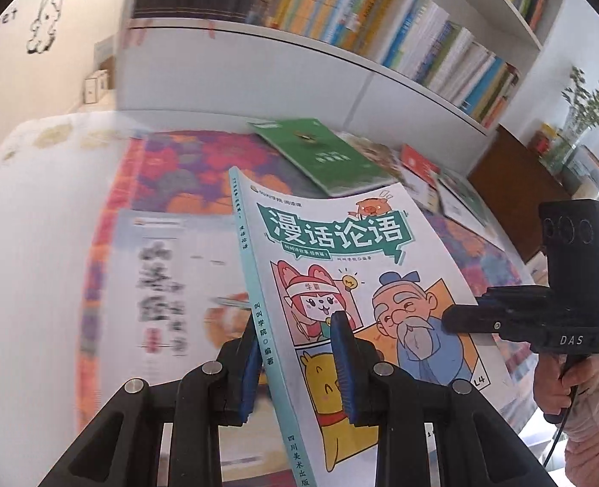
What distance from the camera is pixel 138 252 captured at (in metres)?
0.187

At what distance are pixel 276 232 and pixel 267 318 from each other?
0.213ft

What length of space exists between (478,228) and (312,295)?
0.527m

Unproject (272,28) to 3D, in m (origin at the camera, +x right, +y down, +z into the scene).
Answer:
(-0.051, -0.419, 0.382)

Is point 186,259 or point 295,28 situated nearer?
point 186,259

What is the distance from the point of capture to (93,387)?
5.18 inches

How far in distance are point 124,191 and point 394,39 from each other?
0.594 metres

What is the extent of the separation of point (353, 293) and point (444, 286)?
7.5 cm

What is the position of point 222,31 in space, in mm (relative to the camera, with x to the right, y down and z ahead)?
(-132, -367, 330)

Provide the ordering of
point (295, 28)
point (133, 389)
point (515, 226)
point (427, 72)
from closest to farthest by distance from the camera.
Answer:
1. point (133, 389)
2. point (295, 28)
3. point (427, 72)
4. point (515, 226)

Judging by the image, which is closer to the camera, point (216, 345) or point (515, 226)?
point (216, 345)

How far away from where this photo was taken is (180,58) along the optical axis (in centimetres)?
34.6

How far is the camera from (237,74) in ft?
1.341

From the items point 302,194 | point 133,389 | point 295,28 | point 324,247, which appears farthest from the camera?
point 295,28

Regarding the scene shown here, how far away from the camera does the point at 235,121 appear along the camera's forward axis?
1.479 feet

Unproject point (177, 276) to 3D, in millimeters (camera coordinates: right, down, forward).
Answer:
(-96, 25, 189)

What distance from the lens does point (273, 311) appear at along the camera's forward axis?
11.7cm

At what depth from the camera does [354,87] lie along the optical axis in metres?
0.482

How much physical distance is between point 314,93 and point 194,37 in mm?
266

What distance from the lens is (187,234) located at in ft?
0.695

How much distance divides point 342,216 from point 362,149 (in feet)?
1.184

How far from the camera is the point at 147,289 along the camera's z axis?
0.568ft
